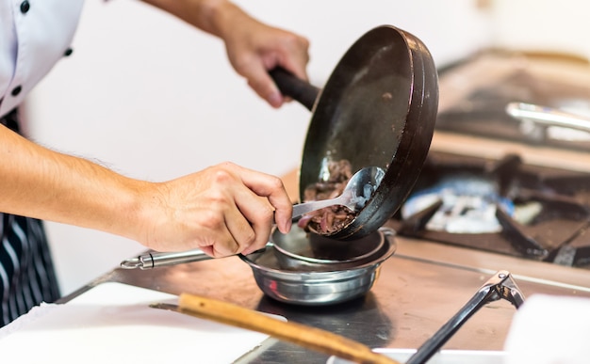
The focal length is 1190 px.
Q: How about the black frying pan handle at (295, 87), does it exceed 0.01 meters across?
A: yes
